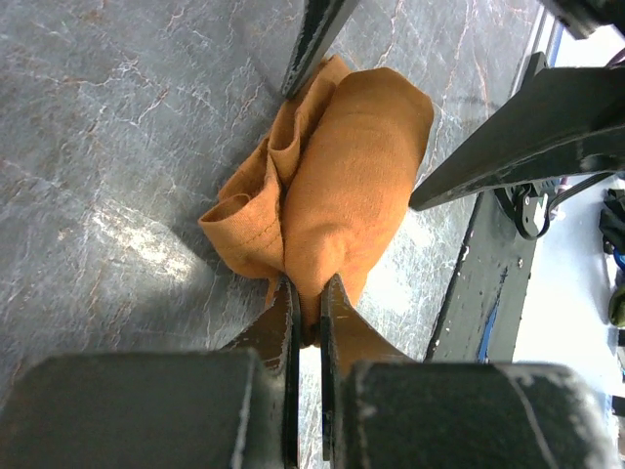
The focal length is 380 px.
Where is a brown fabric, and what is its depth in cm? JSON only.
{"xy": [358, 126], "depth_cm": 14.3}
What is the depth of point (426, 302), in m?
0.242
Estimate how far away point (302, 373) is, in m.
0.072
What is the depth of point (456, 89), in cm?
28.3
